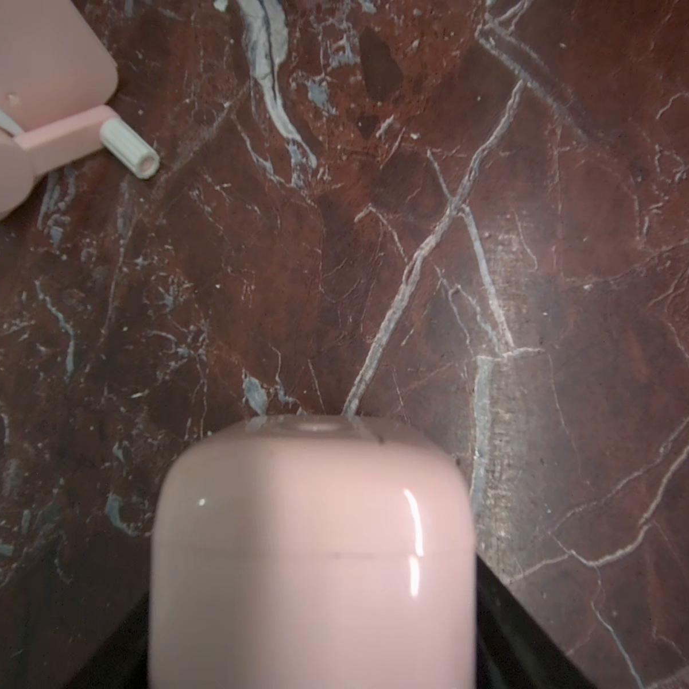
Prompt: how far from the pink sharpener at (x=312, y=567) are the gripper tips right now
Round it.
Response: 4 centimeters

